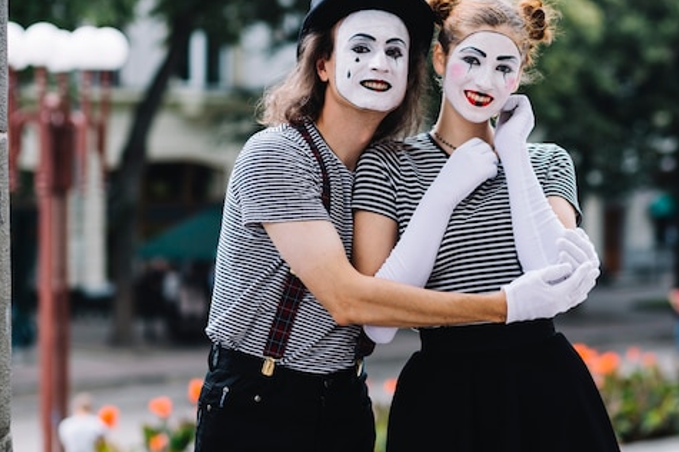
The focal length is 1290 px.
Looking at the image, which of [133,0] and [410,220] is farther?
[133,0]

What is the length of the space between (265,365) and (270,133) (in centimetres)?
58

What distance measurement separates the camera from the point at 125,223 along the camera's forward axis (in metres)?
22.4

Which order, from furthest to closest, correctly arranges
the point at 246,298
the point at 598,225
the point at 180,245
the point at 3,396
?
1. the point at 598,225
2. the point at 180,245
3. the point at 246,298
4. the point at 3,396

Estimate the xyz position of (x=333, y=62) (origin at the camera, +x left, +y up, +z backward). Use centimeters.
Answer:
(1, 43, -341)

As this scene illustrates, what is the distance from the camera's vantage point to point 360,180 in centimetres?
321

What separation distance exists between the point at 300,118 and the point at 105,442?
6.14 meters

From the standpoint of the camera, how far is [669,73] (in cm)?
2628

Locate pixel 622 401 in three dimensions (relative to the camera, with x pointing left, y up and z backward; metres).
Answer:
(-2.63, -1.63, -11.92)

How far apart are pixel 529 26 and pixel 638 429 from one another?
9040 millimetres

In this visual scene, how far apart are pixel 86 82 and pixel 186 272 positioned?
12.4m

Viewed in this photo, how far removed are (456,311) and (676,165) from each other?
90.4 ft

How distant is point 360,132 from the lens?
11.1 ft

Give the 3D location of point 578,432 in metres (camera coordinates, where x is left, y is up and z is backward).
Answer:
(-0.60, -0.52, -3.23)

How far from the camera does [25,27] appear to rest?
54.5 feet

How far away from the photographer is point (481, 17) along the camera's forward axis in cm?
336

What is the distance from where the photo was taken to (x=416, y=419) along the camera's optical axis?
10.7ft

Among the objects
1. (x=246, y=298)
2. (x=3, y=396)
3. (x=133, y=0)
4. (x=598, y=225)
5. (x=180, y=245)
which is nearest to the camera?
(x=3, y=396)

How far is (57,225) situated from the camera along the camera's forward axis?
38.2 ft

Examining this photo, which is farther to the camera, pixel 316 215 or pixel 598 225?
pixel 598 225

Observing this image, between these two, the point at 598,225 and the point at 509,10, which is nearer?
the point at 509,10

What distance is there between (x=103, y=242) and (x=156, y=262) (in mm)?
3435

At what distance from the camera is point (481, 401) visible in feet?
10.5
